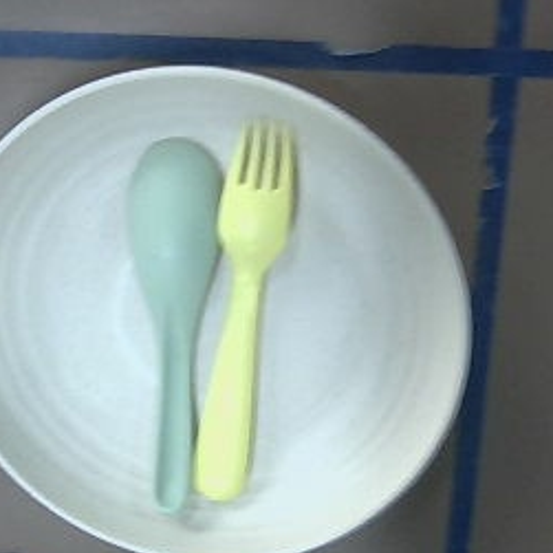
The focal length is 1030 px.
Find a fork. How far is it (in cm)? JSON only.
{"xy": [256, 199], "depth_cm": 37.3}
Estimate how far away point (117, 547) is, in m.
0.456
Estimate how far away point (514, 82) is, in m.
0.369
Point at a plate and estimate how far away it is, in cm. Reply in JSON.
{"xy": [47, 342], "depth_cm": 41.3}
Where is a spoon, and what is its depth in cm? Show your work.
Pixel: (175, 188)
Endpoints: (156, 500), (178, 137)
Span in the image = sqrt((178 - 156)^2 + (500 - 137)^2) = 364 px
Physical span ≈ 14.6 cm
Depth = focal length * physical span / span in the image = 1030 * 14.6 / 364 = 41.3 cm
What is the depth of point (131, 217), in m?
0.383
